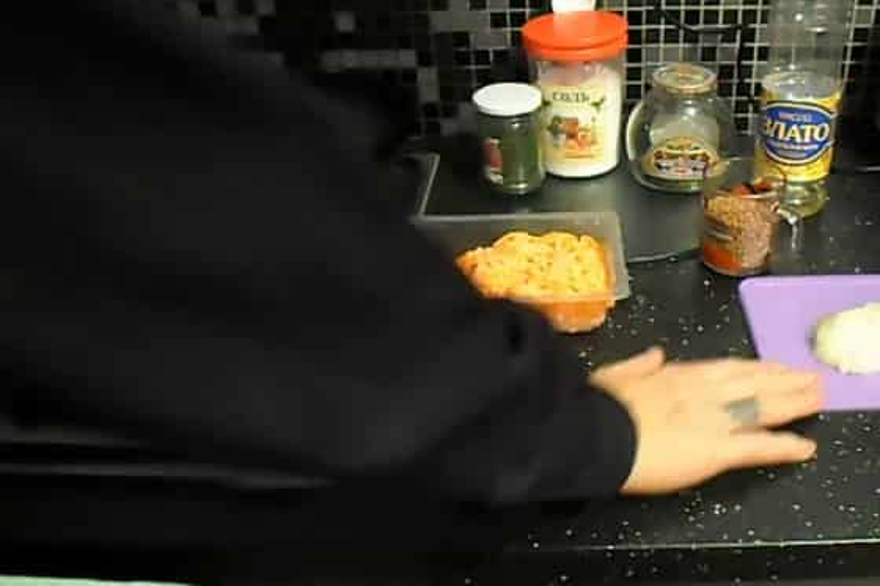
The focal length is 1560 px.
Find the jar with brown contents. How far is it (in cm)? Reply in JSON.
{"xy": [737, 220], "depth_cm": 137.7}
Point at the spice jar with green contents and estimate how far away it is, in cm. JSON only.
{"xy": [678, 129], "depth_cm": 155.9}
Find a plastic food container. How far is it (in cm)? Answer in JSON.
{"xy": [538, 225], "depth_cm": 145.2}
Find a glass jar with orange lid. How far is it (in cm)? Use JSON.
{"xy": [579, 88], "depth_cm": 150.3}
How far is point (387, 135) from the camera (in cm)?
162.5
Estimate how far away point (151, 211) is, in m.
0.91
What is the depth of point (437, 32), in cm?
158.3
